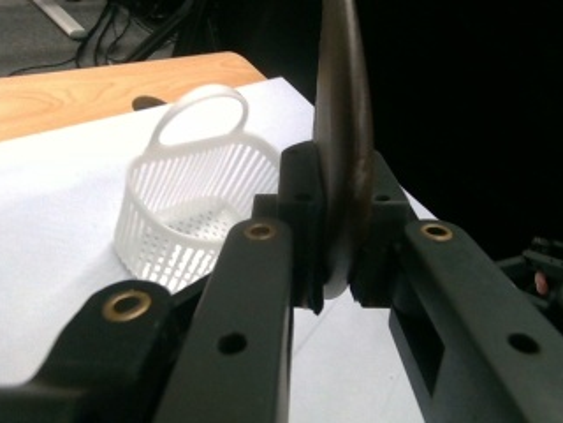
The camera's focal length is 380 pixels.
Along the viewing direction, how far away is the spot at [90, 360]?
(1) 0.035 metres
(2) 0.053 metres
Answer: 2
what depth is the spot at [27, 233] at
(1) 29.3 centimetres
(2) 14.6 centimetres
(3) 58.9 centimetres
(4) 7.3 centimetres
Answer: 1
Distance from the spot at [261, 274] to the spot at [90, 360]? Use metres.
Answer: 0.029 metres
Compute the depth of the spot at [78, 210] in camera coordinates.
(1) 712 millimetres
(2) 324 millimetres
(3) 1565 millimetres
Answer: 2
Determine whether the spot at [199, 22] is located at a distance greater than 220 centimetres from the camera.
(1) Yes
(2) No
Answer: 2
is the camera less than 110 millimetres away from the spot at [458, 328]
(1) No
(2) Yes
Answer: 2
